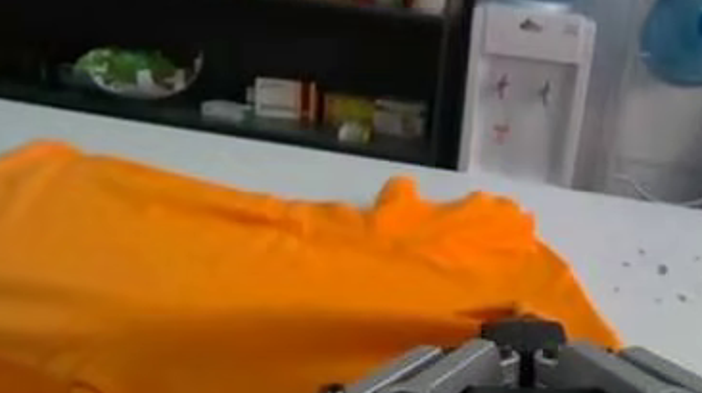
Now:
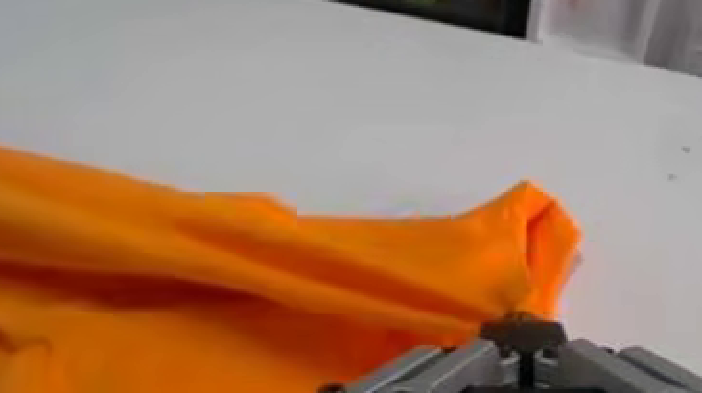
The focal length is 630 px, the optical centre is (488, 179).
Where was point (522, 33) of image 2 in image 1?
[454, 166]
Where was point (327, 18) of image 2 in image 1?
[275, 159]
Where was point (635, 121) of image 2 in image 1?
[576, 240]
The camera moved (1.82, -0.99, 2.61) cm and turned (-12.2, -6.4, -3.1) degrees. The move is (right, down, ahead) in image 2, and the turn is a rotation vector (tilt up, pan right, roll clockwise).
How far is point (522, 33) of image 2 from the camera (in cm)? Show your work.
Match in image 1: (454, 166)
Lens distortion: small
Without the rotation = (454, 166) rotated by (12.2, 6.4, 3.1) degrees = (529, 29)
Disparity in x = 529 - 522 = 7 px, too small to triangulate
Depth ≈ 176.2 cm
